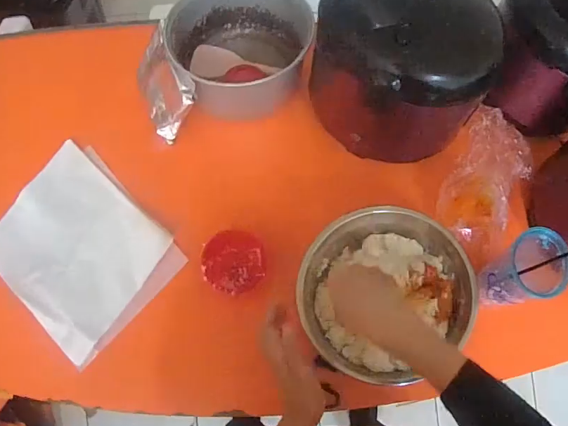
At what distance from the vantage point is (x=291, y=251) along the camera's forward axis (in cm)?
76.0

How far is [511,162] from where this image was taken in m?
0.635

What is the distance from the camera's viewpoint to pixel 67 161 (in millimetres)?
638

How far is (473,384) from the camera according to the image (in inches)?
14.29

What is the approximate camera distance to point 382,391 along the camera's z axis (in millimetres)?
714

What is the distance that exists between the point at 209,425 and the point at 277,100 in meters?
1.069

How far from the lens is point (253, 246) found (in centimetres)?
60.2

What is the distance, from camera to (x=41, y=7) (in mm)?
1317

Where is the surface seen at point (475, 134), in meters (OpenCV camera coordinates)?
(0.316, -0.126, 0.656)

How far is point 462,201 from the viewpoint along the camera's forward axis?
2.099 ft

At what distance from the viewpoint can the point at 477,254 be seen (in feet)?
2.016

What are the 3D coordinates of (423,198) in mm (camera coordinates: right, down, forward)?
(223, -21, 666)

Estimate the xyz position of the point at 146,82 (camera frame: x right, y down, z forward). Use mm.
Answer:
(-233, -207, 668)
